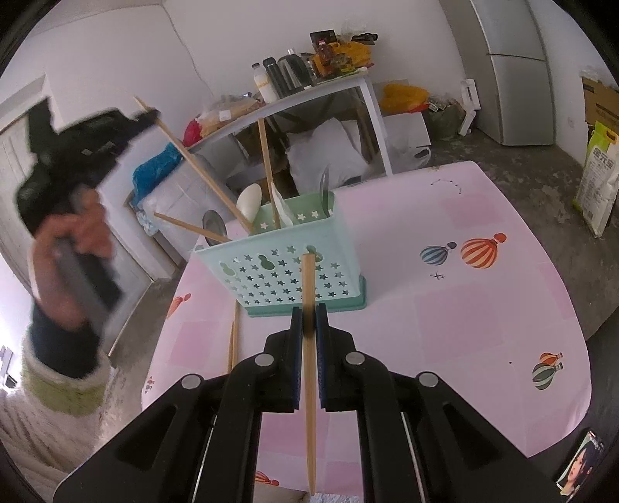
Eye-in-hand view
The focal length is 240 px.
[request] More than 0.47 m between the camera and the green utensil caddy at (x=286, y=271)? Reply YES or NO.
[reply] NO
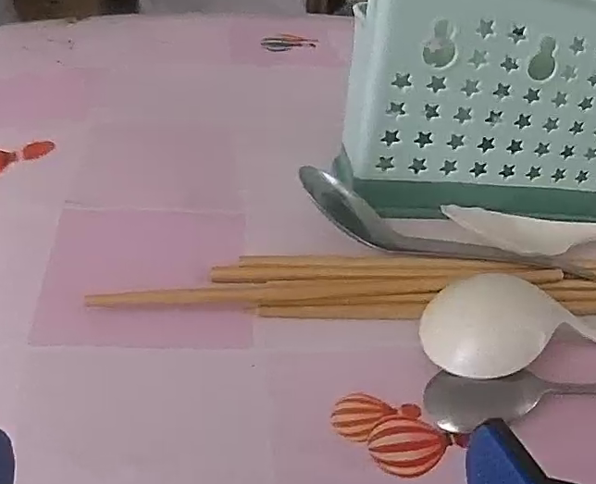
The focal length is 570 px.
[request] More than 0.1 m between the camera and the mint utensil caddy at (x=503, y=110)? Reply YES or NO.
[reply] YES
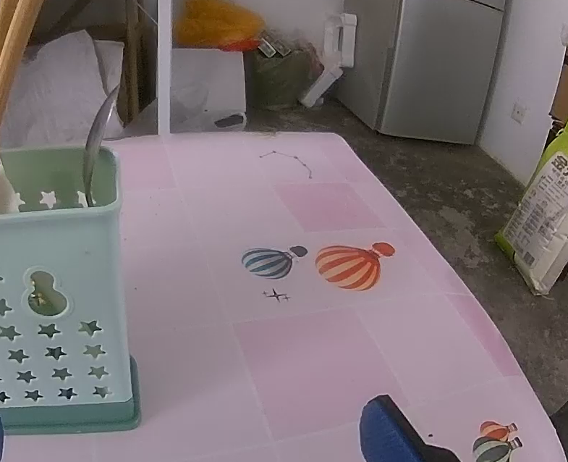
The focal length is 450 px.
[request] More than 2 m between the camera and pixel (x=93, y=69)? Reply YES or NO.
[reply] NO
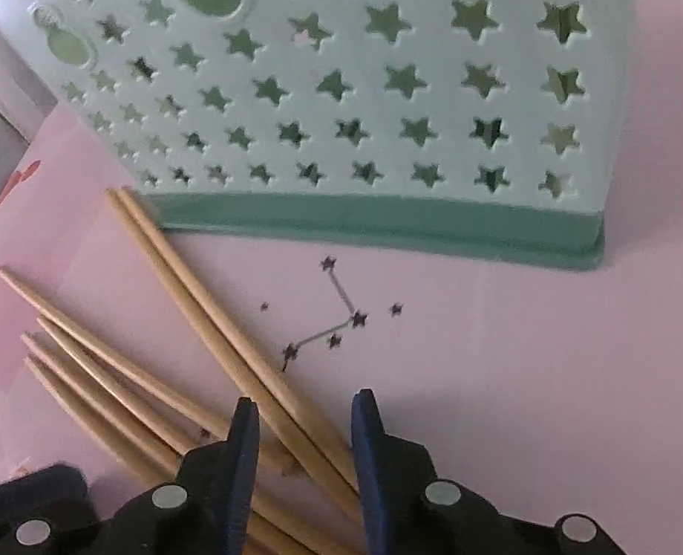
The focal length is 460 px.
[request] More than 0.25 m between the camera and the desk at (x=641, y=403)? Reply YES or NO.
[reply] NO
